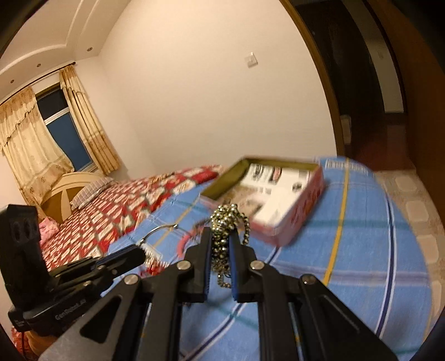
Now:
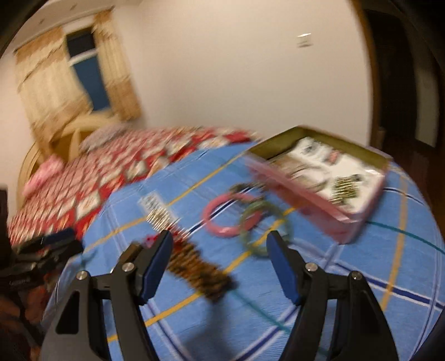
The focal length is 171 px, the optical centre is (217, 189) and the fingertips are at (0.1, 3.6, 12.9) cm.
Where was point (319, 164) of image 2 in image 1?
[264, 185]
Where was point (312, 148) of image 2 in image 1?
[257, 172]
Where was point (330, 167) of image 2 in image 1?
[272, 185]
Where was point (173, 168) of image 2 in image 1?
[154, 216]
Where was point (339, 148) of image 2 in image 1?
[278, 166]
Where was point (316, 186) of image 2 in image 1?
[258, 207]
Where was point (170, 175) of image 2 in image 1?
[153, 223]
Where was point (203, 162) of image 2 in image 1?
[176, 206]
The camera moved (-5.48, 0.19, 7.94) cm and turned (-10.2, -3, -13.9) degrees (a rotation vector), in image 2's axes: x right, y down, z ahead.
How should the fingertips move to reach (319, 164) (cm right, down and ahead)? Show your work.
In image 1: (264, 185)
Lens distortion: too large to triangulate
Depth by eye ≈ 25.4 cm
Right of the camera ≈ 17.8 cm
Down from the camera ≈ -4.3 cm
Offset = (right, down, depth) - fingertips = (17.8, -4.3, 25.4) - (0.1, 3.6, 12.9) = (17.7, -7.9, 12.5) cm
Would closing now pinch that exact spot? no
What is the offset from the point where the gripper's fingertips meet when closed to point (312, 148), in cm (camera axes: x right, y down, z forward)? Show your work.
In image 1: (257, 172)
Lens distortion: too large to triangulate
Depth by eye ≈ 28.7 cm
Right of the camera ≈ 18.5 cm
Down from the camera ≈ -8.0 cm
Offset = (right, down, depth) - fingertips = (18.5, -8.0, 28.7) - (0.1, 3.6, 12.9) = (18.4, -11.6, 15.8) cm
Would closing now pinch that exact spot? no
